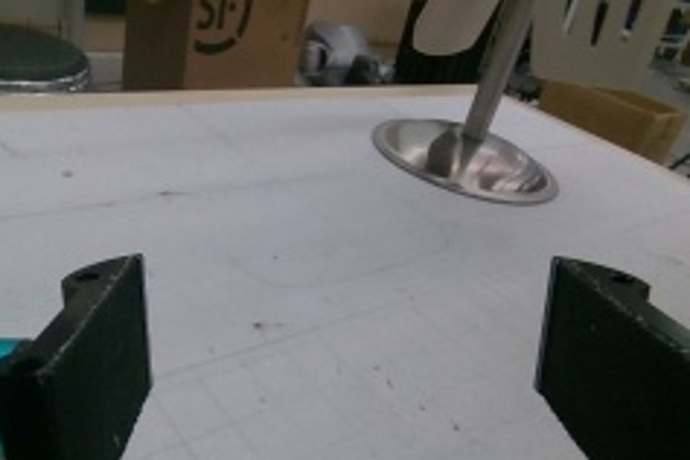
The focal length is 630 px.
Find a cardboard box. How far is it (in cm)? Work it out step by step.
Position in the image: (213, 27)
Edge pixels: (126, 18), (304, 18)
Size in pixels = 304 - 126 = 178 px
Physical size ~ 55.1 cm
Depth = focal length * physical size / size in pixels = 630 * 55.1 / 178 = 195.0 cm
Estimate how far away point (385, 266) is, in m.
0.33
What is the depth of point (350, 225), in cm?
36.6
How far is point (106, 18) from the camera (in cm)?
239.6
